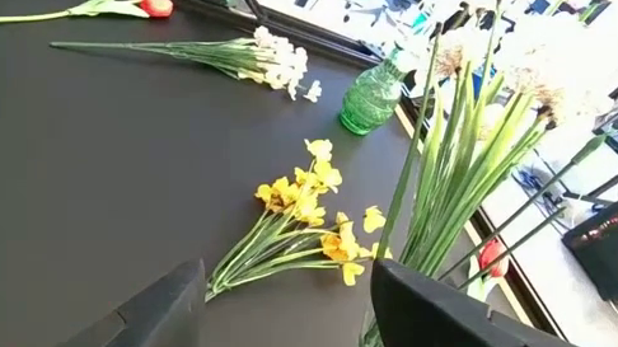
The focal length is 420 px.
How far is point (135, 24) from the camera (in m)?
0.559
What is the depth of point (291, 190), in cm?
41.8
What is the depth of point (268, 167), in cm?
48.4
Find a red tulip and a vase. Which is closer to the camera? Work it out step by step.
Red tulip: at (495, 248), depth ≈ 52.5 cm
Vase: at (373, 94), depth ≈ 58.1 cm
Comparison: 52.5 < 58.1
Closer: red tulip
